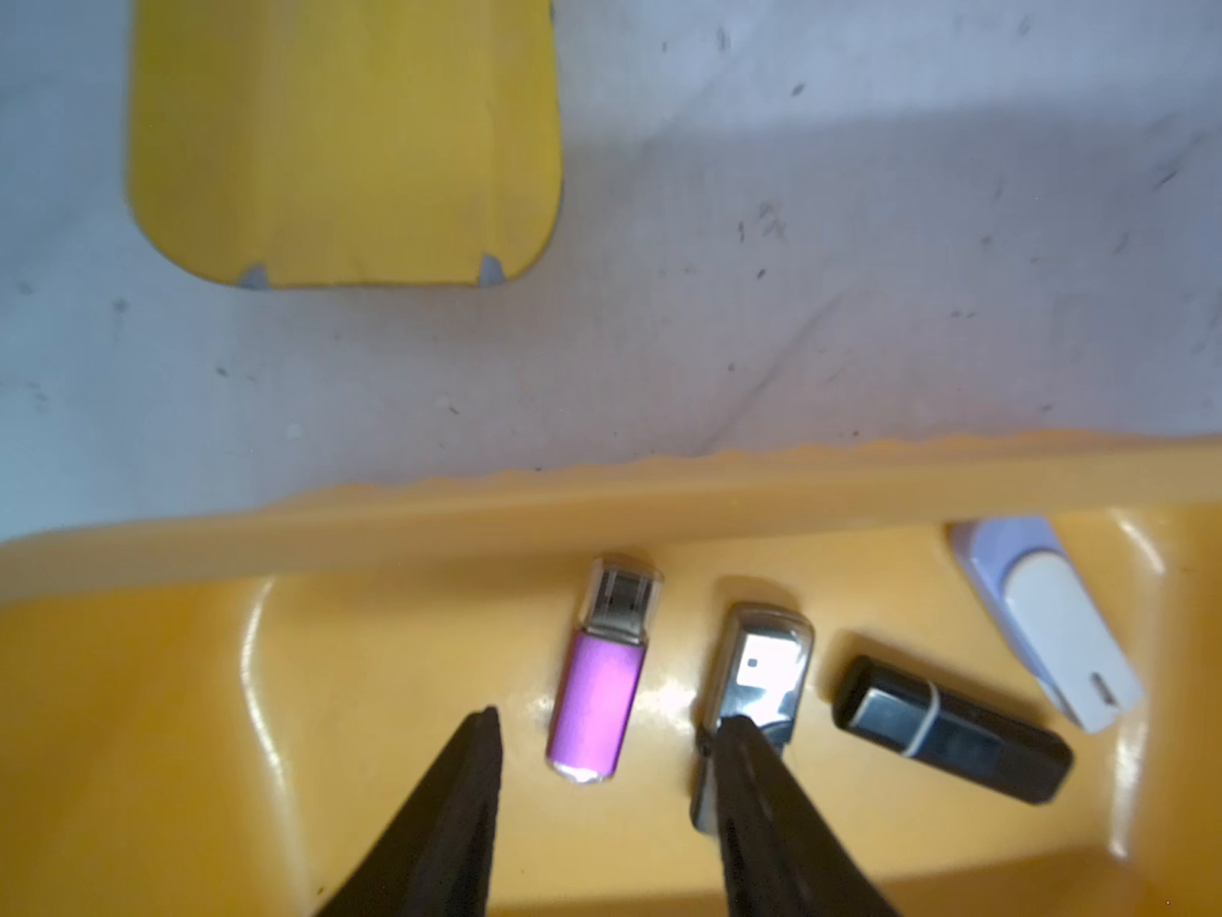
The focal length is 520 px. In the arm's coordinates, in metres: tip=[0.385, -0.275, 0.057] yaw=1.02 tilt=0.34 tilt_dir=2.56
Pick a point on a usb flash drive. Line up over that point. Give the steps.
Usb flash drive: at (609, 647)
Where the gripper would land: (614, 680)
Offset right in the picture ~ -0.001 m
Offset up in the picture ~ 0.008 m
Picture right, in the arm's axes = (cos(yaw), sin(yaw)) = (cos(1.02), sin(1.02)) = (0.523, 0.852)
Picture up, in the arm's axes = (-sin(yaw), cos(yaw)) = (-0.852, 0.523)
Move = offset right * picture right + offset up * picture up = -0.001 * (0.523, 0.852) + 0.008 * (-0.852, 0.523) = (-0.007, 0.003) m
New position = tip + move = (0.385, -0.275) + (-0.007, 0.003) = (0.378, -0.272) m
Length of the move = sqrt((-0.007)**2 + 0.003**2) = 0.008 m
Already lined up (within 0.02 m)? 0.008 < 0.02, so yes
